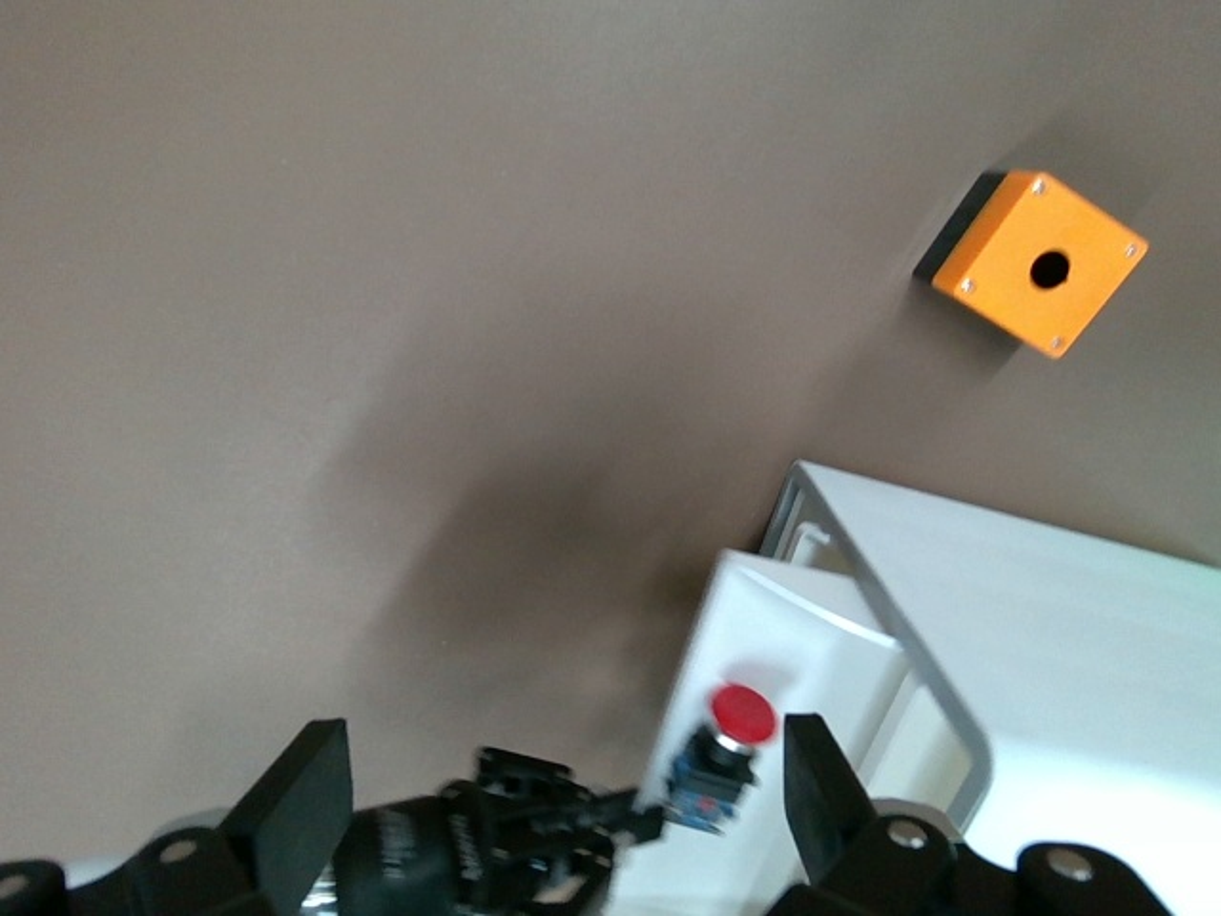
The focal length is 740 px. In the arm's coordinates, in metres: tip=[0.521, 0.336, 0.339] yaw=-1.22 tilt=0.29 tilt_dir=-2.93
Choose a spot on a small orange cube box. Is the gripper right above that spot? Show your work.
Small orange cube box: pixel (1027, 252)
Where the gripper would land: (613, 347)
Error right in the image ≈ 0.223 m
Error up in the image ≈ 0.066 m
Image right, in the arm's axes = (cos(yaw), sin(yaw)) = (cos(-1.22), sin(-1.22)) = (0.344, -0.939)
Image up, in the arm's axes = (-sin(yaw), cos(yaw)) = (0.939, 0.344)
Move = error right × image right + error up × image up = 0.223 × (0.344, -0.939) + 0.066 × (0.939, 0.344) = (0.139, -0.187) m
Goal = tip + move = (0.521, 0.336) + (0.139, -0.187) = (0.660, 0.149) m
Length of the move = √(0.139² + (-0.187)²) = 0.233 m
Lined up (within 0.02 m)? 0.233 ≥ 0.02, so no
